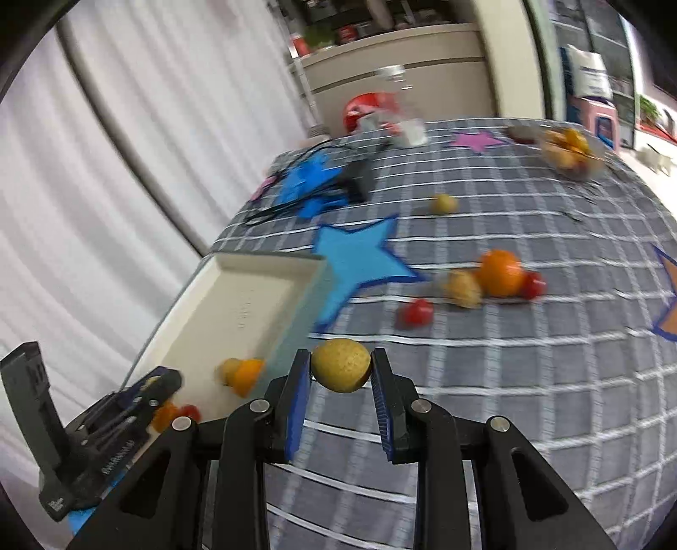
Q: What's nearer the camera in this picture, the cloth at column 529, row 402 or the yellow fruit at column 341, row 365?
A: The yellow fruit.
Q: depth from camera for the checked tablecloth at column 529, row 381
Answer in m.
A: 0.136 metres.
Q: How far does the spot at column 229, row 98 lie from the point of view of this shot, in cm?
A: 86.2 centimetres.
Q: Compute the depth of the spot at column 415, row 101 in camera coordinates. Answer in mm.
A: 1152 millimetres.
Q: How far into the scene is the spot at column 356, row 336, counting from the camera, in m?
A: 0.214 metres.
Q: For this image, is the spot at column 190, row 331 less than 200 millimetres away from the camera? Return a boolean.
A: False
